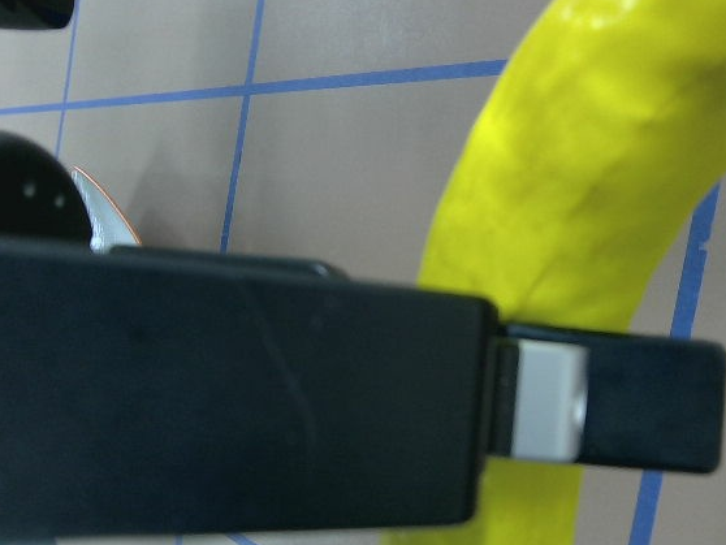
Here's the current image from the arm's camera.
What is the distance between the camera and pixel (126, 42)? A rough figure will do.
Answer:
29 in, roughly.
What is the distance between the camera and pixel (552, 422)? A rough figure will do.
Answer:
3 in, roughly.
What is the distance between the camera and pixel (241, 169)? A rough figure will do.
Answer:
22 in, roughly.
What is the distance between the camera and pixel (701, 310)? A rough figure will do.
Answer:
12 in, roughly.
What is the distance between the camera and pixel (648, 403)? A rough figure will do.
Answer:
3 in, roughly.
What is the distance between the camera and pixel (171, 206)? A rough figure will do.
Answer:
25 in, roughly.
